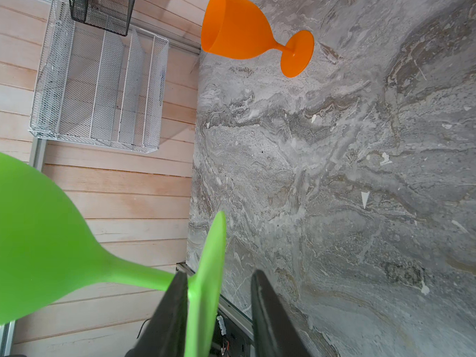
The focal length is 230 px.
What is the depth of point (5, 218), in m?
0.093
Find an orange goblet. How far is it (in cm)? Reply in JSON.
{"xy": [238, 36], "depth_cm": 32.3}
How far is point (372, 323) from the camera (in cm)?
25.8
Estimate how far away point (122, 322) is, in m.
0.706
